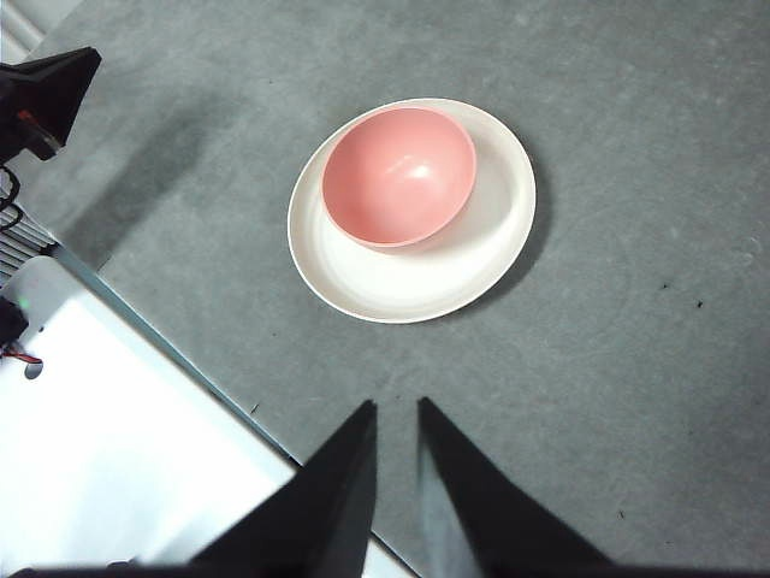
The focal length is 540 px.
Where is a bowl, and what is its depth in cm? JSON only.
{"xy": [400, 174], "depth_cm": 45.7}
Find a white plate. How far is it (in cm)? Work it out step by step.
Location: (421, 282)
Edge pixels: (289, 210), (533, 210)
Size in pixels = 533 - 289 = 244 px
Real size ~ 20.5 cm
Depth = focal length * real size / size in pixels = 540 * 20.5 / 244 = 45.4 cm
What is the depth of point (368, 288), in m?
0.436
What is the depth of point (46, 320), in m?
0.510
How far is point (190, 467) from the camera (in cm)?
42.2
